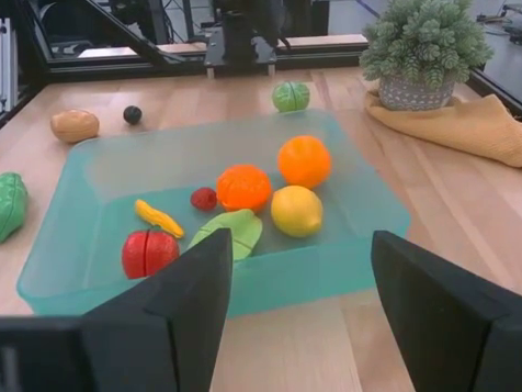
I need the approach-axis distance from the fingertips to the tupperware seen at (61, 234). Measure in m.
0.139m.
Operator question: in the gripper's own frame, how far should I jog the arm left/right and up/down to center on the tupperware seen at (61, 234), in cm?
Move the gripper 16.4cm left and 6.6cm down.
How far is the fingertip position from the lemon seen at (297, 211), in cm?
18.8cm in a straight line.
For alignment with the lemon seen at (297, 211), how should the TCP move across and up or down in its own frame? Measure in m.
The gripper should go 0.014m right and 0.063m down.
